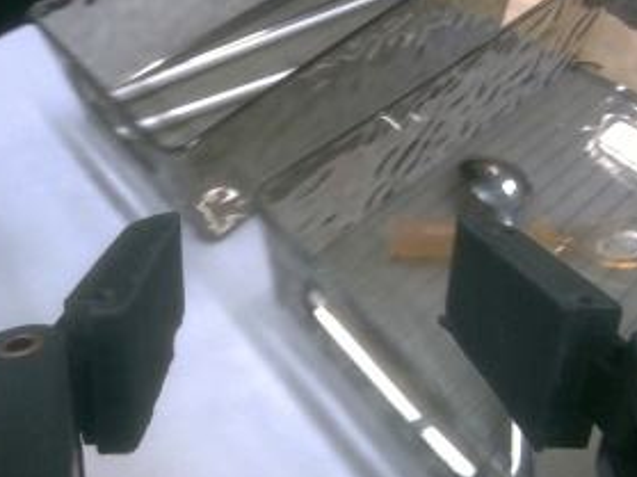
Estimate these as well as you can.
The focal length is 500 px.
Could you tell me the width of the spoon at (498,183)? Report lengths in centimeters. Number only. 3.5
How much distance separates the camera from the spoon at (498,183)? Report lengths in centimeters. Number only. 26.4
